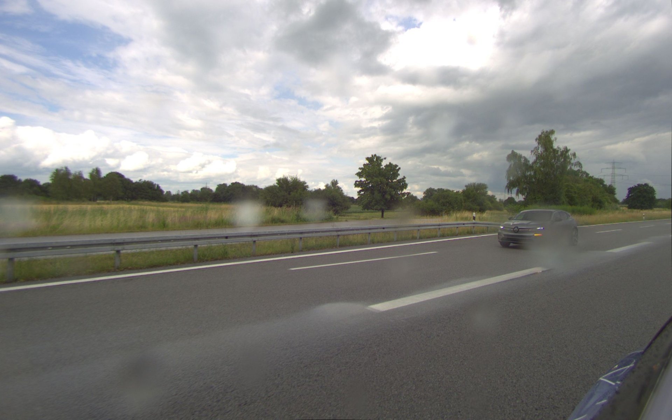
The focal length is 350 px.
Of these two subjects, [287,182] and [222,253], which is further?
[287,182]

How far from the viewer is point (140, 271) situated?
813cm

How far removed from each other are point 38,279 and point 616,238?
21.6 metres

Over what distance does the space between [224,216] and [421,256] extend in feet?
51.4

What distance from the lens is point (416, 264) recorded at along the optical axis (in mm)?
9294

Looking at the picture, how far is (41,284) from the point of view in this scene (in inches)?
270

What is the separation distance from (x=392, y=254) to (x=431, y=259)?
1.43m

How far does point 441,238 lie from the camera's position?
17.2 meters

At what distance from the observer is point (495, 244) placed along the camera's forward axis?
14.0m

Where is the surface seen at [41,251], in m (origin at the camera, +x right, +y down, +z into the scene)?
(-6.43, 0.97, 7.70)

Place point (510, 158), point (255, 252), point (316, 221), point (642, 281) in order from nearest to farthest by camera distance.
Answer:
point (642, 281)
point (255, 252)
point (316, 221)
point (510, 158)

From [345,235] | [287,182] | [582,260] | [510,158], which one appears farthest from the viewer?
[510,158]

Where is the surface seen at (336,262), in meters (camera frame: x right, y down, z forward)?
(0.14, 1.49, 9.53)

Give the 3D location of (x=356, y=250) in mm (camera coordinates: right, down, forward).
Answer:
(892, 1520, 12326)

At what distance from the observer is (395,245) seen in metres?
13.9

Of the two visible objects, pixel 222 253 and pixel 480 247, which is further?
pixel 480 247

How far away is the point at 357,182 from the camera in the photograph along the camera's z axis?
175 ft

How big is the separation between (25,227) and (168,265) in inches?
494

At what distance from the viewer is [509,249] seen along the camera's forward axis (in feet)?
41.0

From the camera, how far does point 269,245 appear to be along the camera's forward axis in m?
13.4

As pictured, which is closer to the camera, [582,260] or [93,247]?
[93,247]

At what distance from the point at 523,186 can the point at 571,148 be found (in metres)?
12.0

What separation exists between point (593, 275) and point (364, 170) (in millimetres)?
45596
